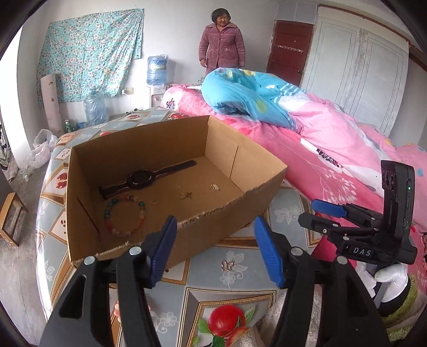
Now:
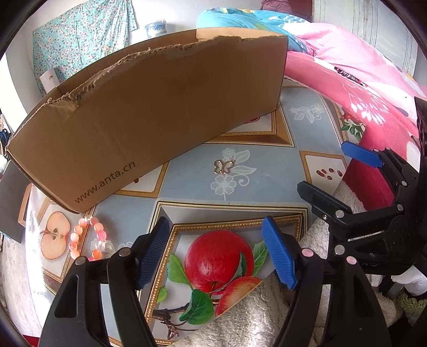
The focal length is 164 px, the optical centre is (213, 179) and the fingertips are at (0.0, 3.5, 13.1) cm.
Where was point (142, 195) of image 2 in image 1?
[174, 282]
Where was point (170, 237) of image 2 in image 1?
[198, 309]
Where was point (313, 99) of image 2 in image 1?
[293, 201]
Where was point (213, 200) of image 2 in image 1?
[222, 288]
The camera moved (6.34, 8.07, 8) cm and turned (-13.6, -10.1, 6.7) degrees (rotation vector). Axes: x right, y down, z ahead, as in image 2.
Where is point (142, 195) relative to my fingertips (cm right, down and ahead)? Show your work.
Same point in image 1: (174, 282)
Lens distortion: large, but it has little effect on this depth
With the camera's turn undone = (174, 282) rotated by (13.6, 10.1, -6.7) degrees = (215, 234)
Disparity in x = 215 - 142 = 73 px
Pixels from centre = 215 - 213 = 2 px
Depth = (focal length * move right - pixels from centre * move ahead) / disparity = (164 * 6.34 - 2 * 8) / 73 = (1039.76 - 16) / 73 = 1023.76 / 73 = 14.0 cm
Right of the camera ~ -6.6 cm
Down from the camera ~ 1.4 cm
From the fingertips = (right, down, depth) - fingertips = (-6.6, 1.4, 14.0) - (0.0, 3.5, 13.1) = (-6.6, -2.1, 0.9) cm
Would closing now pinch that exact spot? no
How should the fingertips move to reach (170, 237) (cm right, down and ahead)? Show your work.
Same point in image 1: (198, 309)
Lens distortion: large, but it has little effect on this depth
With the camera's turn undone = (198, 309) rotated by (13.6, 10.1, -6.7) degrees = (238, 255)
Disparity in x = 238 - 170 = 68 px
Pixels from centre = 238 - 213 = 25 px
Depth = (focal length * move right - pixels from centre * move ahead) / disparity = (164 * 6.34 - 25 * 8) / 68 = (1039.76 - 200) / 68 = 839.76 / 68 = 12.3 cm
Right of the camera ~ -3.5 cm
Down from the camera ~ 4.7 cm
From the fingertips = (right, down, depth) - fingertips = (-3.5, 4.7, 12.3) - (0.0, 3.5, 13.1) = (-3.5, 1.2, -0.8) cm
Would closing now pinch that exact spot? maybe
